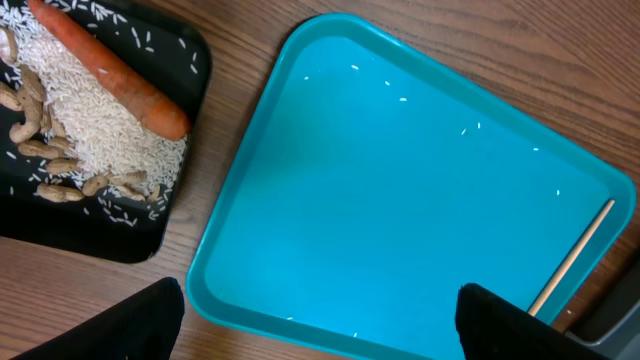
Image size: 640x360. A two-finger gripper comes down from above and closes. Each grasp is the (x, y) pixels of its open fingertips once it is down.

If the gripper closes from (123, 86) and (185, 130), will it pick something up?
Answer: No

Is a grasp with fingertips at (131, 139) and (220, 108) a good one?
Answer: Yes

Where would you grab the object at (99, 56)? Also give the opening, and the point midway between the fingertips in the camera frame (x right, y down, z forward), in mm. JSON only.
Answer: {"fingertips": [[151, 140], [178, 88]], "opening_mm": 47, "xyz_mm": [-117, -50, 242]}

